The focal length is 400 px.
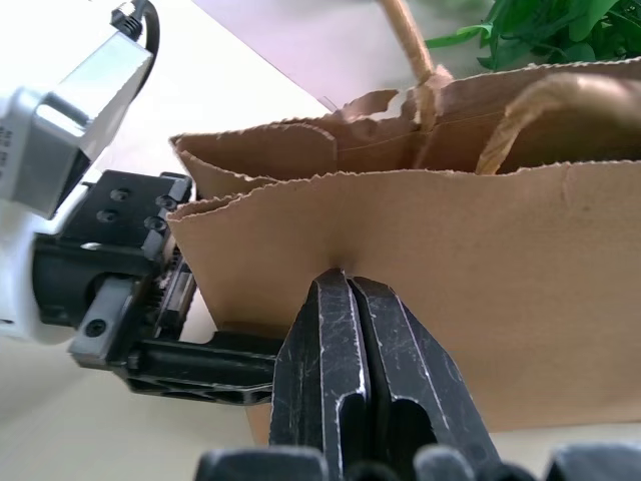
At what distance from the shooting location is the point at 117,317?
124mm

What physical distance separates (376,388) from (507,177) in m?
0.052

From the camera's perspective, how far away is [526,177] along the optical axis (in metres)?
0.081

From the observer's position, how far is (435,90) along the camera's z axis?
0.087 metres

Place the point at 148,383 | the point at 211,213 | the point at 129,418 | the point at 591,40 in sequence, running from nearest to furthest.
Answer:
the point at 211,213 < the point at 148,383 < the point at 129,418 < the point at 591,40

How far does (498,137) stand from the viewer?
84 millimetres

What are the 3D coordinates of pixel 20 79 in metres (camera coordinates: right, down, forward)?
(-0.062, -0.034, 0.081)

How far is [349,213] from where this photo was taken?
0.091m

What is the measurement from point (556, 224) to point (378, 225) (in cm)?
4.0

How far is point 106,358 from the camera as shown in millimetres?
118

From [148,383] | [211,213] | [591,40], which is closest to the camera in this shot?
[211,213]

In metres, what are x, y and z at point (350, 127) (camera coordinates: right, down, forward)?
(0.009, -0.029, 0.101)

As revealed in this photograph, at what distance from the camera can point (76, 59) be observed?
0.091 metres

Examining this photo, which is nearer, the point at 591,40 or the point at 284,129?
the point at 284,129

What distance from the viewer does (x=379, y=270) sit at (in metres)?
0.102

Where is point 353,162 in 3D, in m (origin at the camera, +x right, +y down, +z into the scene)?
(0.010, -0.021, 0.103)

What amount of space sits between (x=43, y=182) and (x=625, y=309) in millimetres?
160

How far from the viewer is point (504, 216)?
3.47 inches

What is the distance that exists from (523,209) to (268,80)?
29.4 cm

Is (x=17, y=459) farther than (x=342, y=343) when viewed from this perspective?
Yes

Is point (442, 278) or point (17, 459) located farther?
point (17, 459)

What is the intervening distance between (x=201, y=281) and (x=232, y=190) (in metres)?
0.028

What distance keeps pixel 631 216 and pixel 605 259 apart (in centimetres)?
1.3
